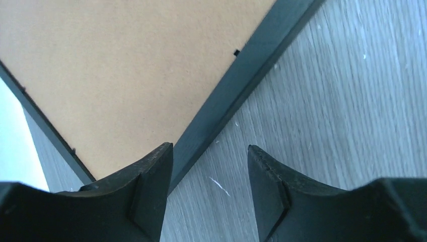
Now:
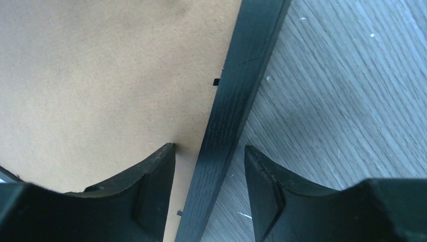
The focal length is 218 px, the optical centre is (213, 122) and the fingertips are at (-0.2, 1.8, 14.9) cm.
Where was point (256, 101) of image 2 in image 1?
[261, 83]
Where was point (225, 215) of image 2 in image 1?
[198, 177]
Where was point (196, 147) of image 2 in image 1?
[197, 105]
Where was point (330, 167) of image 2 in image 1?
[299, 156]
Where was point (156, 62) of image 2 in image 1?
[194, 23]
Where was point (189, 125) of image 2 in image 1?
[200, 83]
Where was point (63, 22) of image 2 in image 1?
out of view
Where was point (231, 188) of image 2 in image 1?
[212, 154]
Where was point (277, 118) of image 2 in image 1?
[272, 101]
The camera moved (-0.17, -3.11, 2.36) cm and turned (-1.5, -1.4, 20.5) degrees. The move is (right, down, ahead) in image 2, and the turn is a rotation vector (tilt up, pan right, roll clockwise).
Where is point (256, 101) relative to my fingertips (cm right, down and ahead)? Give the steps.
Match in image 1: (261, 83)
Lens distortion: small
With the camera's turn undone = (261, 83) rotated by (1.5, 1.4, -20.5) degrees = (249, 62)
Parallax in y = 62 - 101 = -39 px
Pixels from centre = 62 - 122 = -60 px
Depth = (focal length * move down - pixels from centre * move ahead) / parallax = (218 * (-3.11) - (-60) * 2.36) / (-39) = (-677.98 - (-141.6)) / (-39) = -536.38 / (-39) = 13.8 cm
Right of the camera = (x - centre x) * depth / focal length = (256 - 213) * 13.8 / 218 = 2.7 cm
Down from the camera = (y - centre y) * depth / focal length = (101 - 122) * 13.8 / 218 = -1.3 cm
From the fingertips = (right, down, depth) - fingertips = (2.7, -1.3, 13.8) - (-0.2, 1.8, 14.9) = (2.9, -3.1, -1.1) cm
Would the fingertips close on that exact spot? no
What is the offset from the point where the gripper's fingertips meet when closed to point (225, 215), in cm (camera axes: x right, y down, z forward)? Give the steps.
Match in image 1: (198, 177)
Lens distortion: small
With the camera's turn undone = (198, 177) rotated by (1.5, 1.4, -20.5) degrees = (222, 172)
Parallax in y = 172 - 215 = -43 px
Pixels from centre = 172 - 122 = 50 px
Depth = (focal length * move down - pixels from centre * move ahead) / parallax = (218 * (-3.11) - 50 * 2.36) / (-43) = (-677.98 - 118) / (-43) = -795.98 / (-43) = 18.5 cm
Right of the camera = (x - centre x) * depth / focal length = (225 - 213) * 18.5 / 218 = 1.0 cm
Down from the camera = (y - centre y) * depth / focal length = (215 - 122) * 18.5 / 218 = 7.9 cm
From the fingertips = (right, down, depth) - fingertips = (1.0, 7.9, 18.5) - (-0.2, 1.8, 14.9) = (1.2, 6.1, 3.6) cm
Would the fingertips close on that exact spot? no
